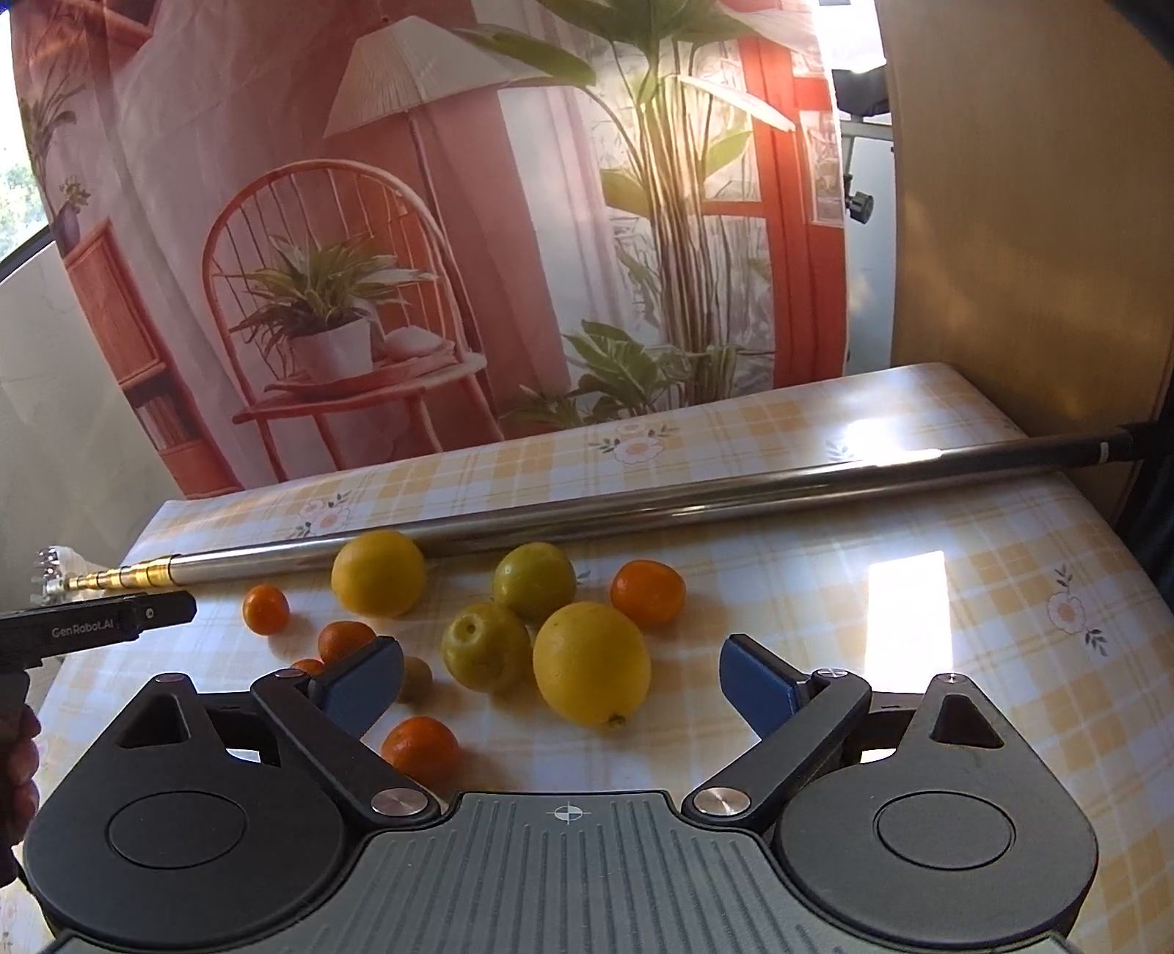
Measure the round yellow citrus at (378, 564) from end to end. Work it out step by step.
Actual span ≈ 5.4 cm
Opposite edges: (378, 530), (378, 616)
Span in pixels = 616 - 530 = 86 px
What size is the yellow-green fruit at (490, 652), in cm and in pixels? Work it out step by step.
Actual span ≈ 4.6 cm
Opposite edges: (456, 618), (519, 681)
Span in pixels = sqrt((519 - 456)^2 + (681 - 618)^2) = 89 px
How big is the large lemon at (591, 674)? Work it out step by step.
Actual span ≈ 5.7 cm
Opposite edges: (591, 602), (591, 726)
Span in pixels = 726 - 602 = 124 px
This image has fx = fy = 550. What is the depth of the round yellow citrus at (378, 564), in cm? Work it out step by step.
Depth = focal length * actual span / span in pixels = 550 * 5.4 / 86 = 34.5 cm
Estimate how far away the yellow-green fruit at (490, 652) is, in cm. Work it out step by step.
Depth = focal length * actual span / span in pixels = 550 * 4.6 / 89 = 28.4 cm
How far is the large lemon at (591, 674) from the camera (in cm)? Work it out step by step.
Depth = focal length * actual span / span in pixels = 550 * 5.7 / 124 = 25.3 cm
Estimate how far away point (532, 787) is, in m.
0.242
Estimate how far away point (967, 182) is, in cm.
32.1
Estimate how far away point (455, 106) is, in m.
0.501
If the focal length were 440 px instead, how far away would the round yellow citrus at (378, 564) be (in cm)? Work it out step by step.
Depth = focal length * actual span / span in pixels = 440 * 5.4 / 86 = 27.6 cm
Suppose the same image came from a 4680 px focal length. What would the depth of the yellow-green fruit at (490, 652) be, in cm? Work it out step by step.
Depth = focal length * actual span / span in pixels = 4680 * 4.6 / 89 = 241.9 cm
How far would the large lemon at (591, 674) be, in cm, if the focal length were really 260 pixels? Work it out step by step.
Depth = focal length * actual span / span in pixels = 260 * 5.7 / 124 = 12.0 cm
